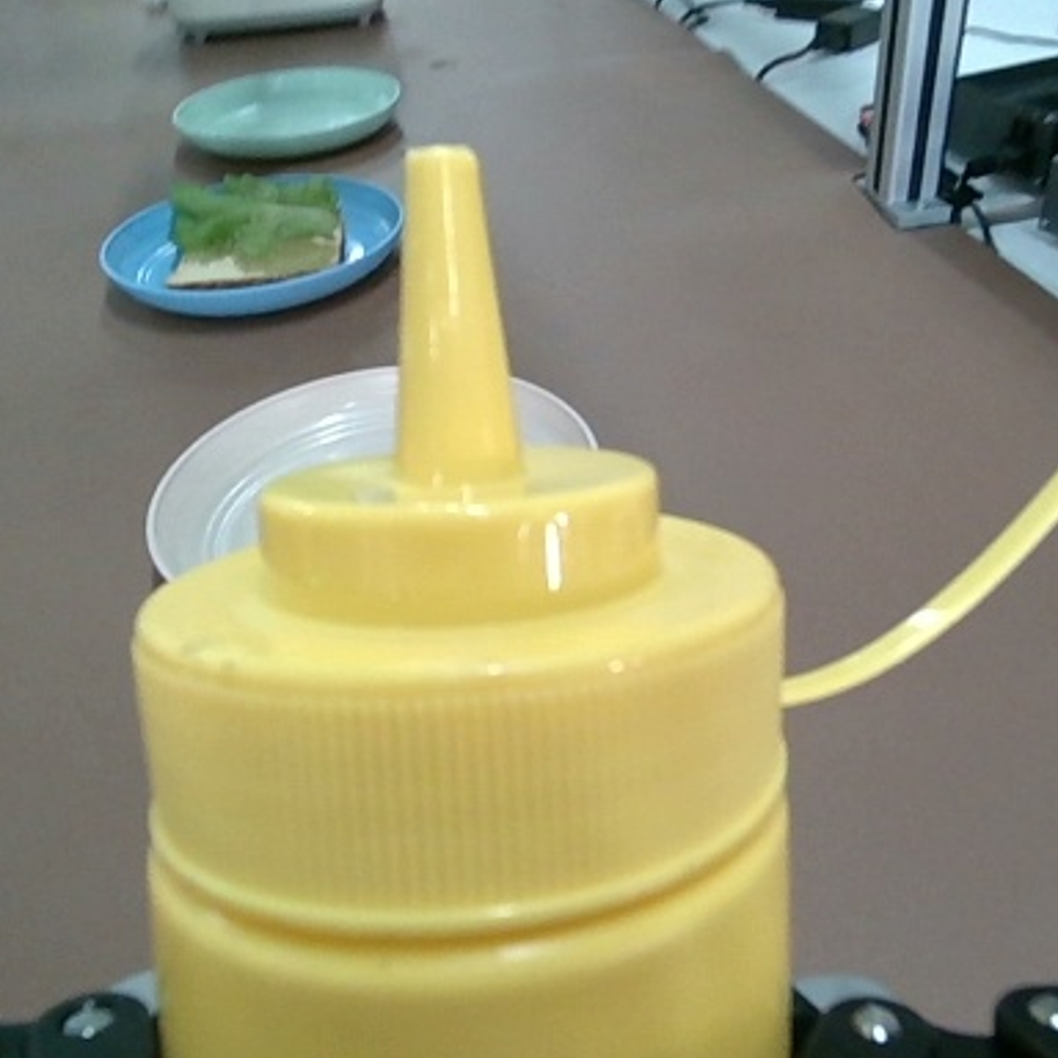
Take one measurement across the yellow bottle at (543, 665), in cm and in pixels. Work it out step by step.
Physical size ≈ 5.7 cm
Edge pixels: (136, 674), (780, 660)
Size in pixels = √((780 - 136)² + (674 - 660)²) = 644 px
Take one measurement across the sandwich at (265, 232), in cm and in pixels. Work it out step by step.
Physical size ≈ 11.6 cm
Edge pixels: (172, 232), (343, 232)
Size in pixels = 343 - 172 = 171 px
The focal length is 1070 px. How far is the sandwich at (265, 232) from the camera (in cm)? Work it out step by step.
Depth = focal length · physical size / size in pixels = 1070 · 11.6 / 171 = 72.6 cm
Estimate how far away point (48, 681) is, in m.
0.42
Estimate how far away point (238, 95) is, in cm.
97.5
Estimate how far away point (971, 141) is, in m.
0.79
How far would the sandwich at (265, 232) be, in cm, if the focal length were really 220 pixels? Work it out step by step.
Depth = focal length · physical size / size in pixels = 220 · 11.6 / 171 = 14.9 cm
